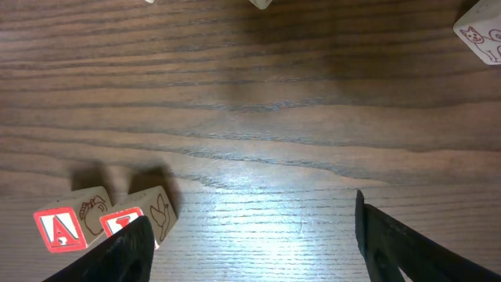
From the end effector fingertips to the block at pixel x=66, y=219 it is 5.1in.
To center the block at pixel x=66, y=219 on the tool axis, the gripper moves 4.4in left and 1.5in down.
